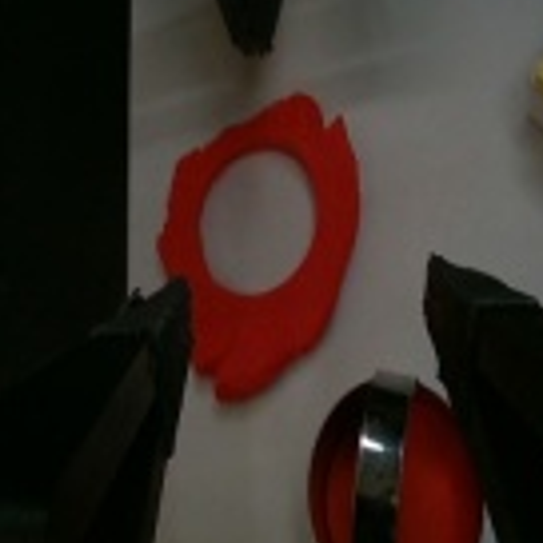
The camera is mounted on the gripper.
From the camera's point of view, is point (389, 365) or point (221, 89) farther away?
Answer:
Point (221, 89).
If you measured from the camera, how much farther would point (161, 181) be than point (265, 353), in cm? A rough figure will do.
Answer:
Approx. 4 centimetres.
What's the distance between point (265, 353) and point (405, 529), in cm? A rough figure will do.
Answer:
Approx. 9 centimetres.
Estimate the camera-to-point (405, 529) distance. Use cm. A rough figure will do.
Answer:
Approx. 20 centimetres.
